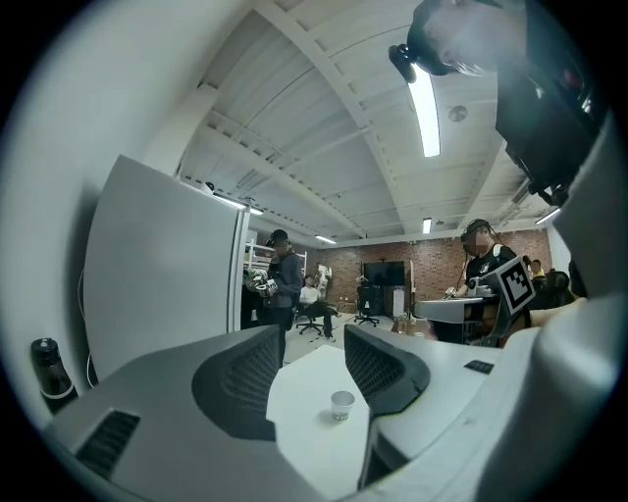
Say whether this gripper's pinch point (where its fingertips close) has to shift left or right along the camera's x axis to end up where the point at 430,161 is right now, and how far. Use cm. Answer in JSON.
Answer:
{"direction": "right", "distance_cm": 179.9}

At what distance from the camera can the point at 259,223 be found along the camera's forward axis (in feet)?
13.799

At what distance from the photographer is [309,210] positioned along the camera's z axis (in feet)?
12.976

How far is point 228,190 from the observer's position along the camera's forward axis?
117.24 inches

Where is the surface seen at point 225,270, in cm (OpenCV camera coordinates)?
(-36.0, 7.5, 55.0)

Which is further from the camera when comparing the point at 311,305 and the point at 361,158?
the point at 311,305

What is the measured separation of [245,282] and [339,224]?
3.608m

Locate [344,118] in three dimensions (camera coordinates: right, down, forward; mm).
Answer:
(354, -1540, 1355)

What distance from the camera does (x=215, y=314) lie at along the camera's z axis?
493mm

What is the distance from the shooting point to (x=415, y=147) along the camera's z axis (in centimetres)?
158.9

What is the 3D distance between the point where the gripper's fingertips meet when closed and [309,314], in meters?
3.116

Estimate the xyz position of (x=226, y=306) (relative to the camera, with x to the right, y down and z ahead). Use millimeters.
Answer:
(-359, 225, 538)

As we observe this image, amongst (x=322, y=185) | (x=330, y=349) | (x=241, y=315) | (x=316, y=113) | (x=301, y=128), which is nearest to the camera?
(x=330, y=349)

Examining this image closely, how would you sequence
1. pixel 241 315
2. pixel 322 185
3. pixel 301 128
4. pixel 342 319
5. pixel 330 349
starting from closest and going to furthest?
pixel 330 349, pixel 301 128, pixel 241 315, pixel 322 185, pixel 342 319

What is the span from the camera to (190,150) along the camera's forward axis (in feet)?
5.549

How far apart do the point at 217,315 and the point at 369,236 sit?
562.2 cm

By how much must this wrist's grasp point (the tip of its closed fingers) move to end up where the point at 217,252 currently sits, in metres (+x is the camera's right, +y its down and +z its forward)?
(-0.387, -0.050, 0.414)

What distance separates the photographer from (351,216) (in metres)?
4.165

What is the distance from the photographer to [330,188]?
113.80 inches

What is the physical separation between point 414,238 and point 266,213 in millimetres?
4770

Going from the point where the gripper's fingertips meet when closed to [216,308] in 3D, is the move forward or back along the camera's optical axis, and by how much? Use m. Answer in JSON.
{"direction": "forward", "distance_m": 0.390}

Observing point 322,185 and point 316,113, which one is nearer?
point 316,113

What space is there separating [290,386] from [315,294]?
2.884 meters

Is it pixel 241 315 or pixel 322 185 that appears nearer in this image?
pixel 241 315

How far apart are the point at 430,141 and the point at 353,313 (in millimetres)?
5029

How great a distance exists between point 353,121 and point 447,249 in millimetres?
4686

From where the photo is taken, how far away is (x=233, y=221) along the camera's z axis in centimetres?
58.9
